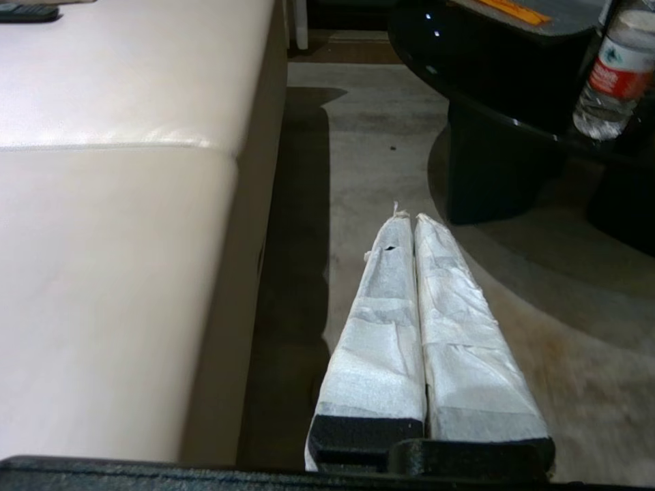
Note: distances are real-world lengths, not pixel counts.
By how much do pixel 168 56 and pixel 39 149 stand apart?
0.261 m

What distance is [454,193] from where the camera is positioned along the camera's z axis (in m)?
0.996

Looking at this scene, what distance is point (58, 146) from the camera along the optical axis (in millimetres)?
588

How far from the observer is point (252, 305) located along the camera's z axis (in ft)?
2.177

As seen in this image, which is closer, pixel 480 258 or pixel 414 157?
pixel 480 258

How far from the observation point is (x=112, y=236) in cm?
45.2

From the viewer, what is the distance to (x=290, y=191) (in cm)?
117.4

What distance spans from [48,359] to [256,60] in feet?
1.882

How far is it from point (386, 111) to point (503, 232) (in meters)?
0.625

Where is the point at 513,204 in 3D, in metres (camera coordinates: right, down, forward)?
(0.455, -0.101, 1.046)

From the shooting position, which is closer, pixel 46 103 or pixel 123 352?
pixel 123 352

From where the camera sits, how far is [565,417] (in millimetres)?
729

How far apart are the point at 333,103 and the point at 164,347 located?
4.174ft

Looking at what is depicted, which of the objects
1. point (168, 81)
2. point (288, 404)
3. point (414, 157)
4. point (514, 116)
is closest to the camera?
point (514, 116)

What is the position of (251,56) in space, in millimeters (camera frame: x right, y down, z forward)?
(-125, -314, 755)

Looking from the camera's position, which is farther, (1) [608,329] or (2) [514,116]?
(1) [608,329]

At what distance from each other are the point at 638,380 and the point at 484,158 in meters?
0.520

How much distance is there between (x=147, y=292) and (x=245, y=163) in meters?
0.264

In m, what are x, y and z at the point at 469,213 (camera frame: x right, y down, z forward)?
(0.342, -0.076, 1.042)

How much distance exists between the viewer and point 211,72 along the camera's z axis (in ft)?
2.311

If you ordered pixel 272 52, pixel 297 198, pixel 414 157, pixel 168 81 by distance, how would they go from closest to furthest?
pixel 168 81 < pixel 272 52 < pixel 297 198 < pixel 414 157

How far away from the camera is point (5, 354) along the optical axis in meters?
0.352

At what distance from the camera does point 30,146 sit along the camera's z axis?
588mm
